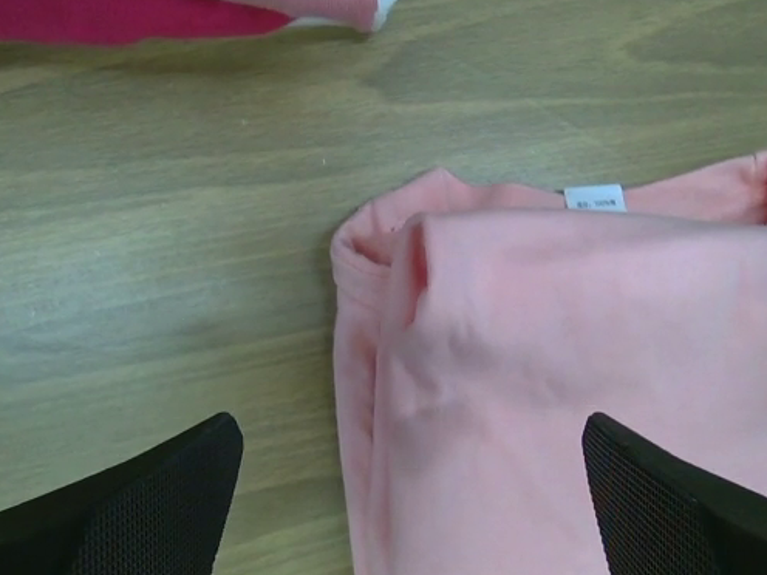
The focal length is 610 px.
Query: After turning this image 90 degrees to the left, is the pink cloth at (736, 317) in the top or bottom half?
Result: top
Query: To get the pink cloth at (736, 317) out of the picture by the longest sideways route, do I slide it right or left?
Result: left
